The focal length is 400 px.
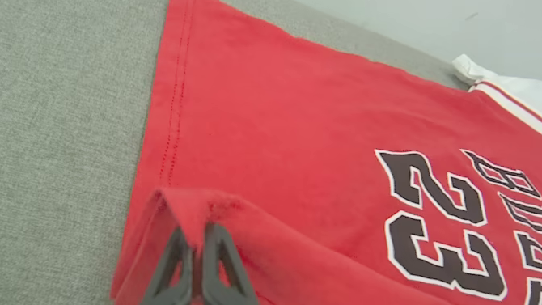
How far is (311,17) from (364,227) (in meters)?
0.209

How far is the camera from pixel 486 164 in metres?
0.310

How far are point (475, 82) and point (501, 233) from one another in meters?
0.160

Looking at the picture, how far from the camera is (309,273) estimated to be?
4.83 inches

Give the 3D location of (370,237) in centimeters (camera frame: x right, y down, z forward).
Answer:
(5.1, 4.5, 21.6)

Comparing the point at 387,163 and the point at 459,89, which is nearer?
the point at 387,163

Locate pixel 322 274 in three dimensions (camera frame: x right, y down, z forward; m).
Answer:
(0.015, 0.038, 0.123)

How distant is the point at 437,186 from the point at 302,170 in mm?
96

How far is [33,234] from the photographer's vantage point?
145 millimetres

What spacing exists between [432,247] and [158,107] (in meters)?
0.168

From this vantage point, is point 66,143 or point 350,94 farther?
point 350,94

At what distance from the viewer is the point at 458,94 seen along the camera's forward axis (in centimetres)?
34.7

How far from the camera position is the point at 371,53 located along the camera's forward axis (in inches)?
14.25

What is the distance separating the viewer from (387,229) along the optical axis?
0.738 ft

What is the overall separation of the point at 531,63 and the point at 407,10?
0.202 meters

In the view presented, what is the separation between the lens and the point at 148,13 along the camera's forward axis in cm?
25.8

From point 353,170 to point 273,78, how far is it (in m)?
0.077

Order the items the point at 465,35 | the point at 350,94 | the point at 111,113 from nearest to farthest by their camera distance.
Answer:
the point at 111,113 → the point at 350,94 → the point at 465,35

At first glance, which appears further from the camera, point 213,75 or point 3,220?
point 213,75

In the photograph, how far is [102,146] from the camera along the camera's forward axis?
0.181 meters

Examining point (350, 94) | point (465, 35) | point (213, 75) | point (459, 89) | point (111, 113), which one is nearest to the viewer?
point (111, 113)

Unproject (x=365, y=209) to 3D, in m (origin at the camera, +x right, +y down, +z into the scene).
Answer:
(0.050, 0.032, 0.225)

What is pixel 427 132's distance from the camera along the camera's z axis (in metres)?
0.298
